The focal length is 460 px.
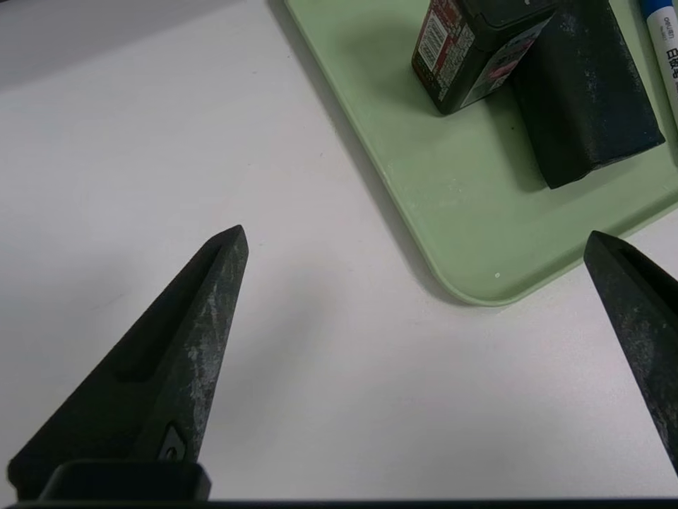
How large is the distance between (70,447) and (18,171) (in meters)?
0.232

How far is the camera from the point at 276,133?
25.9cm

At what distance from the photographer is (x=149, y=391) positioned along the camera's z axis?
0.075m

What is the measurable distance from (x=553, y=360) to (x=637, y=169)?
0.427 feet

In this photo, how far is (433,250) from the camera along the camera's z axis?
9.78 inches

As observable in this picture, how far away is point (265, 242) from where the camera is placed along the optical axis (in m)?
0.248

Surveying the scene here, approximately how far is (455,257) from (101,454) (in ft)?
0.686

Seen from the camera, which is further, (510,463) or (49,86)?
(49,86)

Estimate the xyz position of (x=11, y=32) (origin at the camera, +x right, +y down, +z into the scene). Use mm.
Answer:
(-177, -120, 262)

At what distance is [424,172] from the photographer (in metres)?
0.256

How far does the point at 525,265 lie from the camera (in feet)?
0.818

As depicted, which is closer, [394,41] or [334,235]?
[334,235]

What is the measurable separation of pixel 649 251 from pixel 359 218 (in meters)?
0.176

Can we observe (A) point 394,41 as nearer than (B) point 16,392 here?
No

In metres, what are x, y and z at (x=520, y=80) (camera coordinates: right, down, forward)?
(0.101, -0.097, 0.246)

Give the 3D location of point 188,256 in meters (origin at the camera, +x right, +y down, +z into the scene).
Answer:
(-0.077, 0.001, 0.244)

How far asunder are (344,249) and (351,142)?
0.062 metres

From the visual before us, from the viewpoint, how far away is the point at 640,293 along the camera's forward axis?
0.091 meters

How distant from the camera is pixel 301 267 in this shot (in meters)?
0.246

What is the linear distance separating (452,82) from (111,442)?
0.219m

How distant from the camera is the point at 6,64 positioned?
25.9 centimetres
